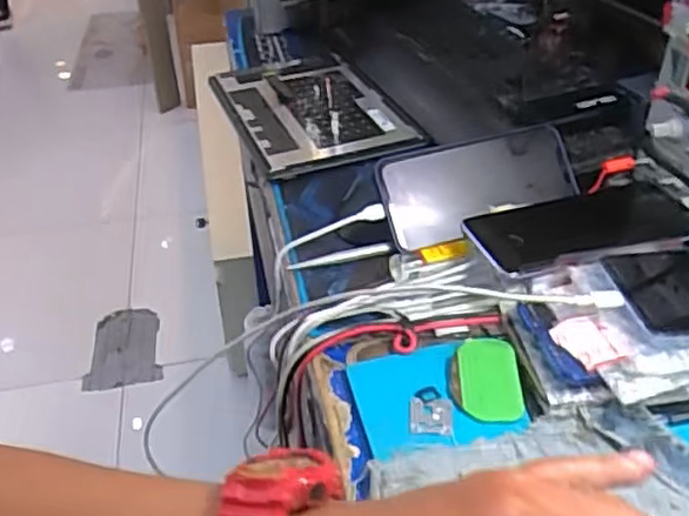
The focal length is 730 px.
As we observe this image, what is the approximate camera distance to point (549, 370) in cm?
44.4

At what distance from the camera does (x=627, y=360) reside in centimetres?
42.1

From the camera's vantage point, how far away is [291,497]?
305 millimetres

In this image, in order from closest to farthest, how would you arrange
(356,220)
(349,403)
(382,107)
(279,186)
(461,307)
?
(349,403) → (461,307) → (356,220) → (279,186) → (382,107)

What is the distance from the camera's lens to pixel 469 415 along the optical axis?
0.437m

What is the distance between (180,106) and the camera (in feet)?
9.240

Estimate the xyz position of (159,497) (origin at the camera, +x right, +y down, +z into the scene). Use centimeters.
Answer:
(-8.4, 10.8, 33.6)

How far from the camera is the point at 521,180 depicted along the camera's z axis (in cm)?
61.0

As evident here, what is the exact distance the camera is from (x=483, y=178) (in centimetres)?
60.5

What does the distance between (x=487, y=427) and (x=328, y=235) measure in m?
0.208

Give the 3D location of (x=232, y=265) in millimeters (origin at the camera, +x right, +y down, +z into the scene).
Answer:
(-220, 13, 1438)

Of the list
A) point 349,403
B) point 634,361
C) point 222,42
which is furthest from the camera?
point 222,42

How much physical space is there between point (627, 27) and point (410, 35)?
0.259 metres

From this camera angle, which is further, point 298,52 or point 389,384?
point 298,52

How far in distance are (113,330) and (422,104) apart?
47.65 inches

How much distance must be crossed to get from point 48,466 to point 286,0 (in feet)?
2.587

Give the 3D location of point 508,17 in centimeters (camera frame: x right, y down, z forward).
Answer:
(22.9, -33.8, 101.6)

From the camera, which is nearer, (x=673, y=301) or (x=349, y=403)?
(x=349, y=403)

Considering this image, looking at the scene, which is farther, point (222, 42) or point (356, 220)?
point (222, 42)

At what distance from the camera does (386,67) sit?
859 mm

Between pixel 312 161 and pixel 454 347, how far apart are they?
0.274 meters

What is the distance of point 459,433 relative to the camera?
1.412 feet

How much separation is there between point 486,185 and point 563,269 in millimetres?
141
